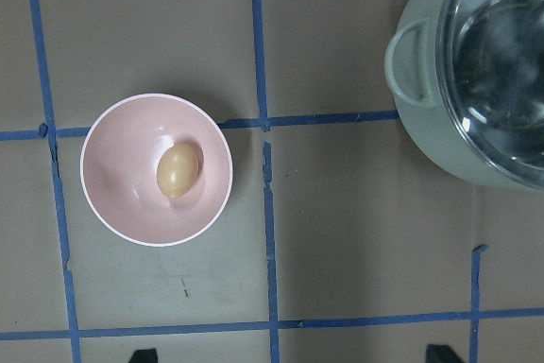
Question: After a horizontal flip of the picture, which one should I tell a viewer is the leftmost, the egg at (179, 164) or the lid?
Answer: The lid

Question: Sliding a ruler held flat across the picture from its top edge downward, which of the egg at (179, 164) or the lid does the ruler reach first?
Answer: The lid

Question: Shifting the egg at (179, 164) which way, left or right in the camera view, would widen the horizontal gap between it and the lid?
Answer: Left

